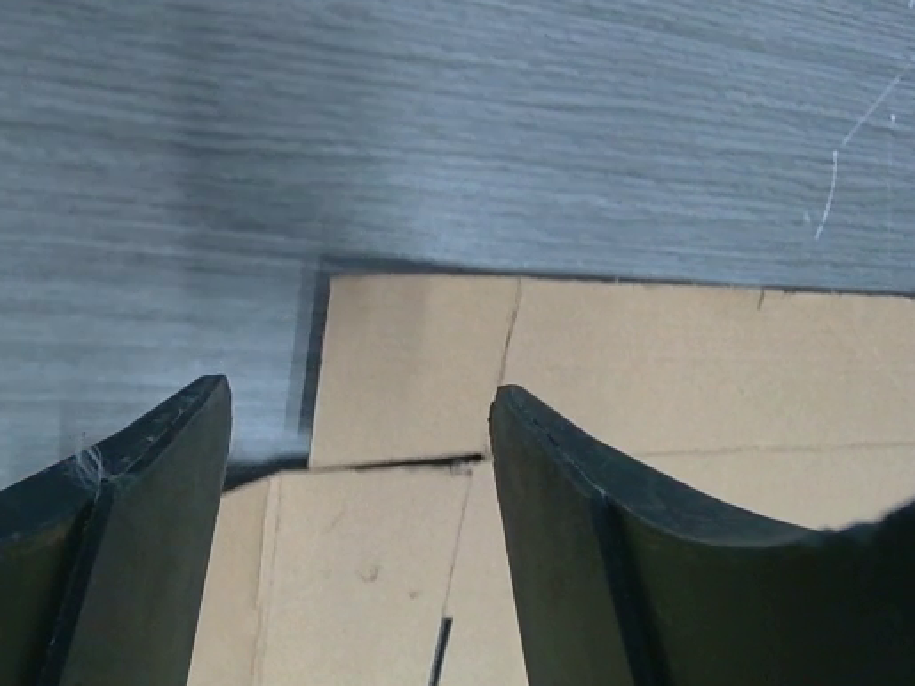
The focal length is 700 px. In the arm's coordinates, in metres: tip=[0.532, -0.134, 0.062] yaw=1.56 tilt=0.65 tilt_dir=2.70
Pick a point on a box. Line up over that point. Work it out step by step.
Box: at (356, 610)
Spot straight below the gripper: (305, 322)
Error right in the image ≈ 0.016 m
Error up in the image ≈ -0.102 m
Image right, in the arm's axes = (cos(yaw), sin(yaw)) = (cos(1.56), sin(1.56)) = (0.011, 1.000)
Image up, in the arm's axes = (-sin(yaw), cos(yaw)) = (-1.000, 0.011)
Move = error right × image right + error up × image up = 0.016 × (0.011, 1.000) + (-0.102) × (-1.000, 0.011) = (0.102, 0.015) m
Target = tip + move = (0.532, -0.134) + (0.102, 0.015) = (0.634, -0.119) m
Length of the move = √(0.102² + 0.015²) = 0.103 m
Lined up before moving (within 0.02 m)? 0.103 ≥ 0.02, so no
